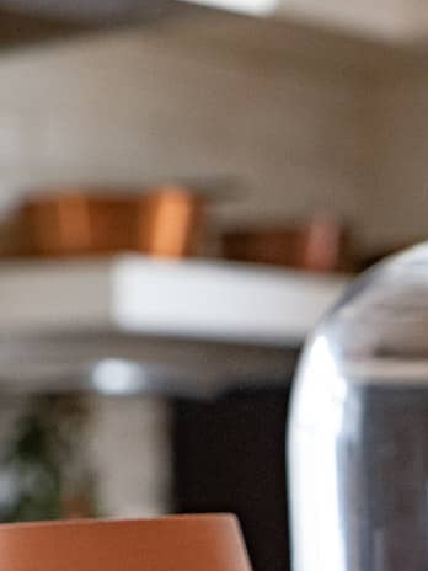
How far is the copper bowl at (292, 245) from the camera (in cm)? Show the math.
Edge pixels: (218, 245), (349, 245)
Physical size: about 17.5 cm
Size in pixels = 349 - 218 = 131 px
Focal length: about 3460 px
Depth = focal length * physical size / size in pixels = 3460 * 17.5 / 131 = 462.2 cm
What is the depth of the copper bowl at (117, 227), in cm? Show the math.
Edge pixels: (10, 222), (202, 222)
Physical size: about 23.1 cm
Size in pixels = 202 - 10 = 192 px
Depth = focal length * physical size / size in pixels = 3460 * 23.1 / 192 = 416.3 cm
